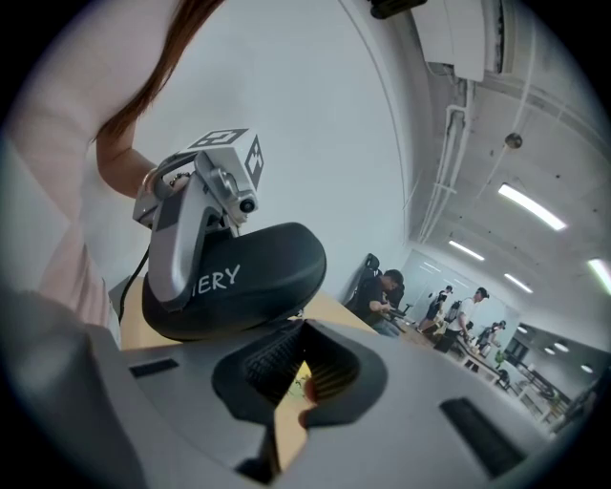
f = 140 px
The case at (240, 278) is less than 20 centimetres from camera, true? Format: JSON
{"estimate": true}
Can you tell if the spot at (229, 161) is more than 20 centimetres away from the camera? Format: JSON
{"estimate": false}
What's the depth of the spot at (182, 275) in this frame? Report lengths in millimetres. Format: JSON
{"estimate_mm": 78}
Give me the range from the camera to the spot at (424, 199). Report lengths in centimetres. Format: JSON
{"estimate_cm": 288.4}
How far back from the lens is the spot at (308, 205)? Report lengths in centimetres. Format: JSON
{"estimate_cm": 65.1}
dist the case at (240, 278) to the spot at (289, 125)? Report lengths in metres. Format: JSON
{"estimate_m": 0.546}
